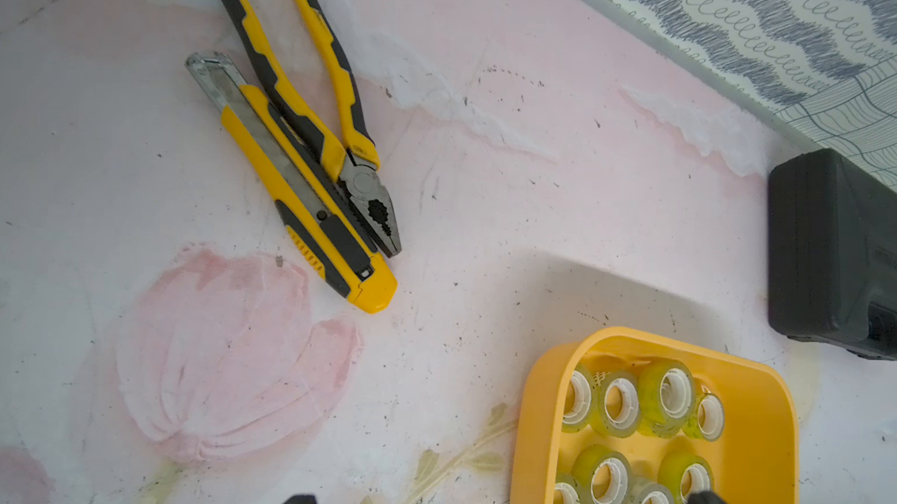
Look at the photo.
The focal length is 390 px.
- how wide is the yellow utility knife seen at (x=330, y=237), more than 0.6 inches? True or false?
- true
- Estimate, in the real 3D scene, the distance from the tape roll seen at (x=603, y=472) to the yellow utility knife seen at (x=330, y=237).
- Approximately 10.1 inches.
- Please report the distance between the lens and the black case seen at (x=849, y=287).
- I'd estimate 15.4 inches.
